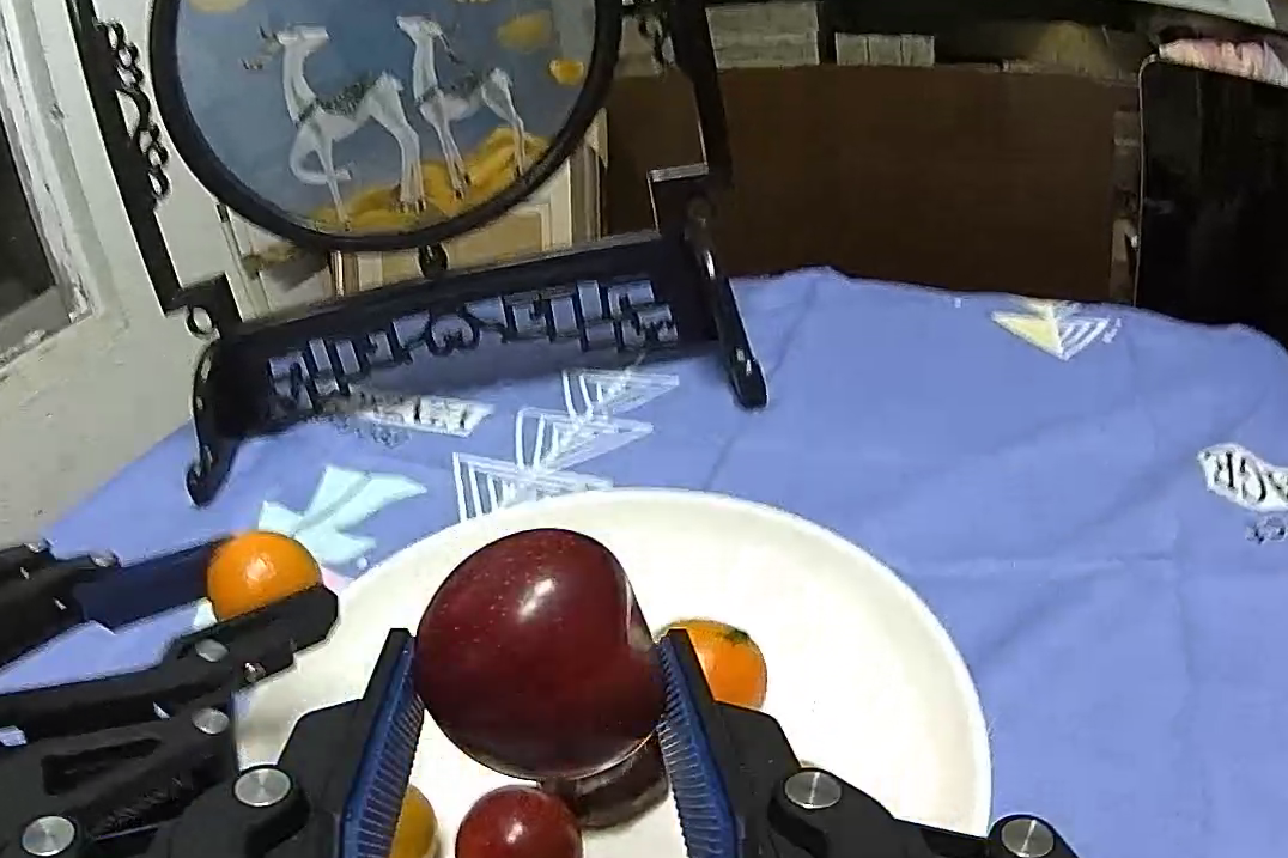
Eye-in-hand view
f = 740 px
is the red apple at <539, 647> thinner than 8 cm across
yes
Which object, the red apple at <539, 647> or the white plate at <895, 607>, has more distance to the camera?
the white plate
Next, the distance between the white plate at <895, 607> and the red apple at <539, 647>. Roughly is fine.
19 cm
